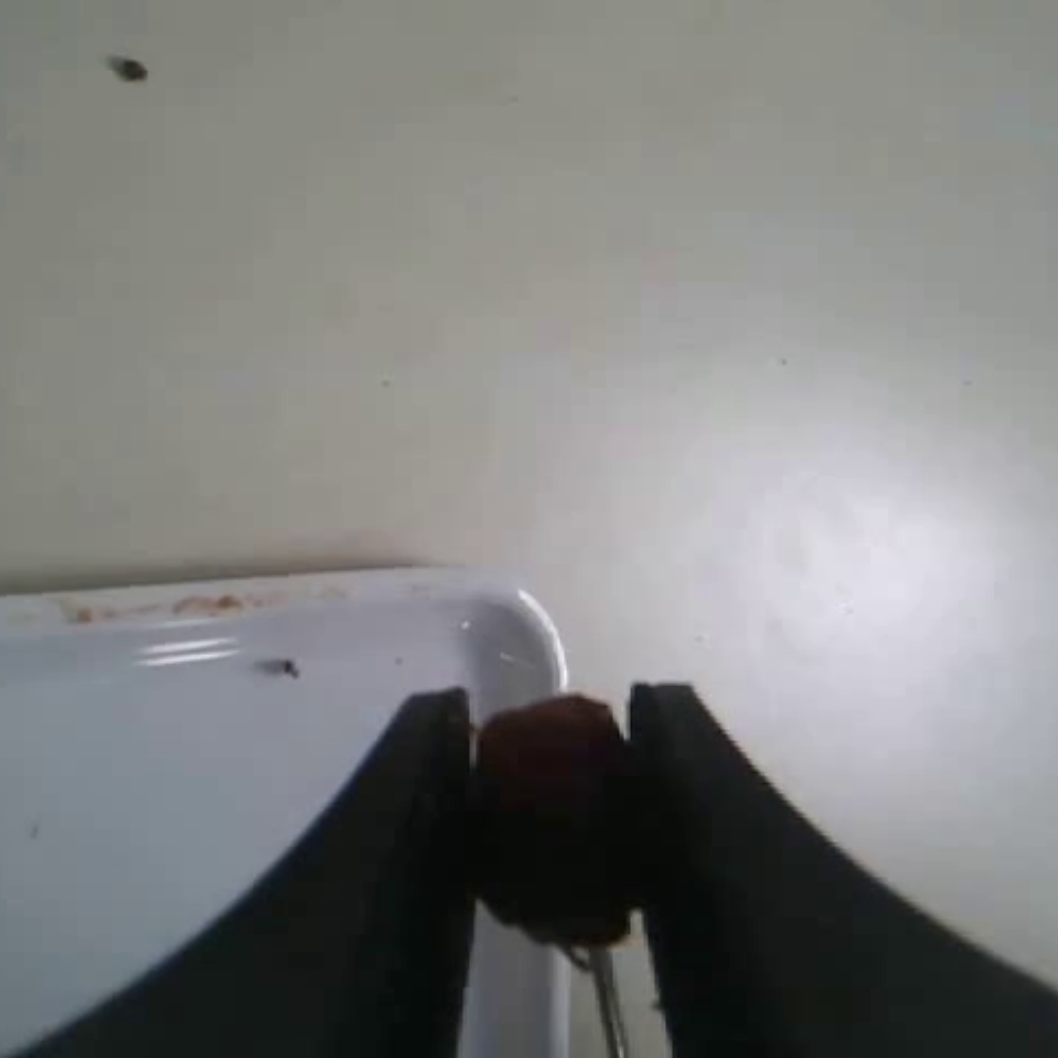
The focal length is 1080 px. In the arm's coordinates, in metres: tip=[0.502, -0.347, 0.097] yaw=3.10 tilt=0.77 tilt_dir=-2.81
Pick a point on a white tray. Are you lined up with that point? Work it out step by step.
White tray: at (42, 754)
Going straight down, the gripper lands at: (546, 768)
Offset right in the picture ≈ -0.018 m
Offset up in the picture ≈ -0.024 m
Picture right, in the arm's axes = (cos(yaw), sin(yaw)) = (cos(3.10), sin(3.10)) = (-0.999, 0.042)
Picture up, in the arm's axes = (-sin(yaw), cos(yaw)) = (-0.042, -0.999)
Move = offset right × picture right + offset up × picture up = -0.018 × (-0.999, 0.042) + (-0.024) × (-0.042, -0.999) = (0.019, 0.023) m
Goal = tip + move = (0.502, -0.347) + (0.019, 0.023) = (0.521, -0.324) m
Length of the move = √(0.019² + 0.023²) = 0.030 m
Lined up (within 0.02 m)? 0.030 ≥ 0.02, so no
